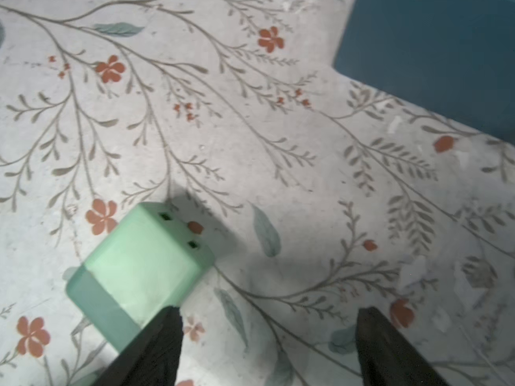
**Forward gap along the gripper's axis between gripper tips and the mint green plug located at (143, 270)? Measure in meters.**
0.017 meters

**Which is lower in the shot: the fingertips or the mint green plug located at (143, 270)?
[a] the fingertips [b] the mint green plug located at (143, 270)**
a

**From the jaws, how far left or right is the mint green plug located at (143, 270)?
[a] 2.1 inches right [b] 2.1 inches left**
b

